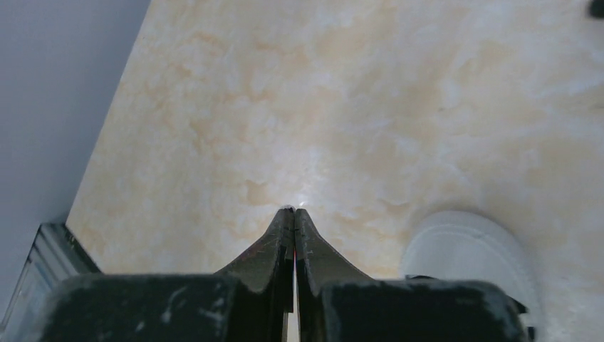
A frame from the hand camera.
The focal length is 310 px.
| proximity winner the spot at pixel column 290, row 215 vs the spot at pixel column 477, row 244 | The spot at pixel column 290, row 215 |
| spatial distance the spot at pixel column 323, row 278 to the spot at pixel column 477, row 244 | 7 inches |
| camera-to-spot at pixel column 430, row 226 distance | 9 inches |
